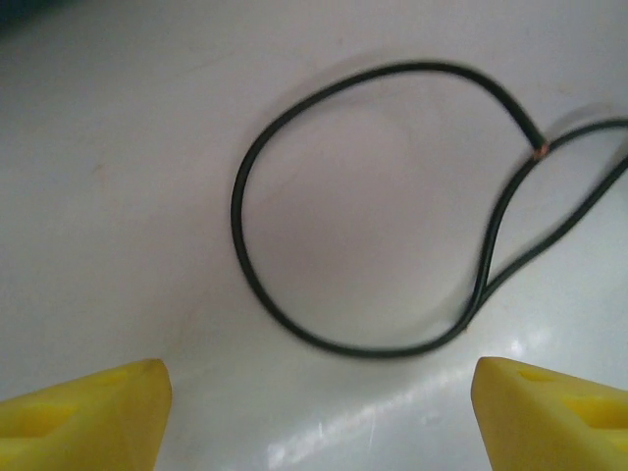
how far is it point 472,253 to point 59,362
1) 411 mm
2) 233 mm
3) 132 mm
3)
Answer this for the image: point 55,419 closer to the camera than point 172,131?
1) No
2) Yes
2)
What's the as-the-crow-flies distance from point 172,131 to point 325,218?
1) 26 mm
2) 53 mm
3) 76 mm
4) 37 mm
2)
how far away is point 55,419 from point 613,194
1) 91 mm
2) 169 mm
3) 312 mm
2)
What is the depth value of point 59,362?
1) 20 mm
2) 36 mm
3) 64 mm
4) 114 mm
4)
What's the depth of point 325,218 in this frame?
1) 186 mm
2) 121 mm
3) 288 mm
2)
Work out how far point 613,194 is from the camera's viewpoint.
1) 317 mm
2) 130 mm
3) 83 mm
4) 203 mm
2)
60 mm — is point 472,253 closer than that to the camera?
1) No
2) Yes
1)
